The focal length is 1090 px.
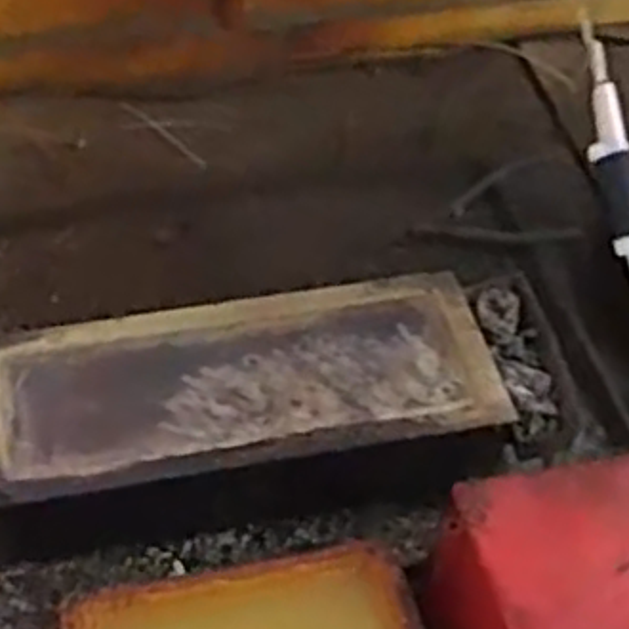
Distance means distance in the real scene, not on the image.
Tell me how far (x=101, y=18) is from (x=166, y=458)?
59.7 cm

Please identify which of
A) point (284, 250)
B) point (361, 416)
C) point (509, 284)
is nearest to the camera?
point (361, 416)

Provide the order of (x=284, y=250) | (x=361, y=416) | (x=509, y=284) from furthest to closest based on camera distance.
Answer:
(x=284, y=250) → (x=509, y=284) → (x=361, y=416)

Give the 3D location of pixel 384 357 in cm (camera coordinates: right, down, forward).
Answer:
(4.6, 3.0, 73.4)

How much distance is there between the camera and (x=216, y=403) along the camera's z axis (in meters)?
0.70

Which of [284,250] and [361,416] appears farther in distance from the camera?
[284,250]

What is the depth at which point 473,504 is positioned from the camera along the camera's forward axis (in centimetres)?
61.8

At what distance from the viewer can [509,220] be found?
0.95 m

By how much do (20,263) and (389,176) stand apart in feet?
1.10

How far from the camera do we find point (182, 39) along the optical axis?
1.13m

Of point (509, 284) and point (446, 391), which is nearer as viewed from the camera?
point (446, 391)

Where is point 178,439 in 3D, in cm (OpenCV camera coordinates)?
(-8.6, 7.9, 67.7)

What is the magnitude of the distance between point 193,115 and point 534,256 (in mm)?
354

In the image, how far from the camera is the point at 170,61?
110.7 centimetres

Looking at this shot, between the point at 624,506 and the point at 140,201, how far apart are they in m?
0.52

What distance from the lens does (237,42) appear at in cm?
113.7

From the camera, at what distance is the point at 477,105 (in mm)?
1100

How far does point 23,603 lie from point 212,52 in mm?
630

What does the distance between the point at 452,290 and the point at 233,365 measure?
0.17m

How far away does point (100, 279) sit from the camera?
2.942ft

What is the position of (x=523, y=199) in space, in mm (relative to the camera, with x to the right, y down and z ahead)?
(177, -95, 958)

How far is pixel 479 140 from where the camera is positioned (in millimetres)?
1065
